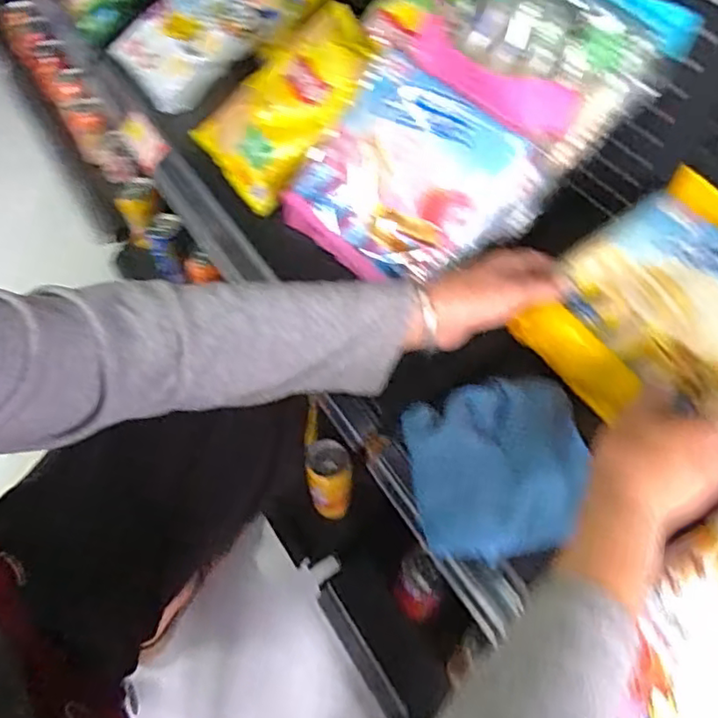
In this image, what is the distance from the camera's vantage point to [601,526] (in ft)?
1.173

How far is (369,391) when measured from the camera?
50.7 centimetres

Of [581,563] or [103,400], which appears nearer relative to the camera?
[581,563]

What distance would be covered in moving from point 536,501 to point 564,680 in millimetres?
189

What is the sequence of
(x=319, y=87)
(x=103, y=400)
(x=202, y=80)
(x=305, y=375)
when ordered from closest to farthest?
(x=103, y=400)
(x=305, y=375)
(x=319, y=87)
(x=202, y=80)

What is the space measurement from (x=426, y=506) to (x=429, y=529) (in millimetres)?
17

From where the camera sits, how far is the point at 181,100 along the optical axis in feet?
2.386

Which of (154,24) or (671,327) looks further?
(154,24)

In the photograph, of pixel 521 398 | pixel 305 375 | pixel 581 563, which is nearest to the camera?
pixel 581 563

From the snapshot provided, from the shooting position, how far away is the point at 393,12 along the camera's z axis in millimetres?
676

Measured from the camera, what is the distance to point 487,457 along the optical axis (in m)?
0.490

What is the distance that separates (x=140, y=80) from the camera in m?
0.737

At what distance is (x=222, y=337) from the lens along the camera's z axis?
423 millimetres

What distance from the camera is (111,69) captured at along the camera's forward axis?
2.589 feet

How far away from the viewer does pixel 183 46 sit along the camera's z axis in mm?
715

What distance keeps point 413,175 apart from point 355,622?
0.528 metres

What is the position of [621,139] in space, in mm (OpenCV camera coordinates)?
(252, -212, 579)

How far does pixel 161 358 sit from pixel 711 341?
427 millimetres

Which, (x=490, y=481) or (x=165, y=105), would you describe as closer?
(x=490, y=481)

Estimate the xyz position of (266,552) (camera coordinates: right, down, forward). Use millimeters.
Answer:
(-132, 275, 857)

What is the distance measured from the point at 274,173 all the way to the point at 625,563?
1.599ft

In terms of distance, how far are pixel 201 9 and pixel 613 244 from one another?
57.0cm

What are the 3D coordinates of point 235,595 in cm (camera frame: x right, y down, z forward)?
(-17.1, 32.6, 83.3)
